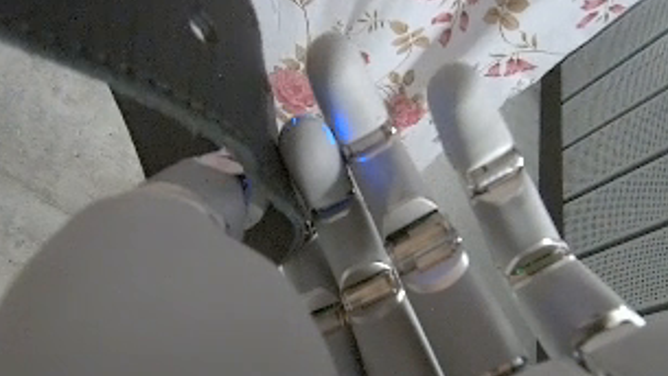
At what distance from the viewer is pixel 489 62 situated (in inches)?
24.93

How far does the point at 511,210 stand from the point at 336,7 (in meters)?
0.561

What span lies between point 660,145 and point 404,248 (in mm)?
1472

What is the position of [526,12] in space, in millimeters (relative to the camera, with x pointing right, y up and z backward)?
(204, 167, -572)

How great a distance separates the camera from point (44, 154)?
79.9cm

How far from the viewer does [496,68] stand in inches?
25.33

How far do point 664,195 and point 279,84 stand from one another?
1015 millimetres

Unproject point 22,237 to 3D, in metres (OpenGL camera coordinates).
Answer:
(-0.484, -0.072, -0.725)

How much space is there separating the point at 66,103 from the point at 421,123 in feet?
2.002

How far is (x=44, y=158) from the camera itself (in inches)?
31.33

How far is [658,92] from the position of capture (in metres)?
1.439

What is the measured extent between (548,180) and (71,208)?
4.464 feet

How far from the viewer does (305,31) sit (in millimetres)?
681

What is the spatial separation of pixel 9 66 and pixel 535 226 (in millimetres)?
949

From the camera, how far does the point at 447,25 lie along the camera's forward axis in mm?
635

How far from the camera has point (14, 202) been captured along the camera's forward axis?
2.426 ft

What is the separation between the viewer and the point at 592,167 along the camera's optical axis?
1494 millimetres

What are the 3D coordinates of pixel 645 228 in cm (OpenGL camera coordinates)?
(75.4, -10.1, -124.1)
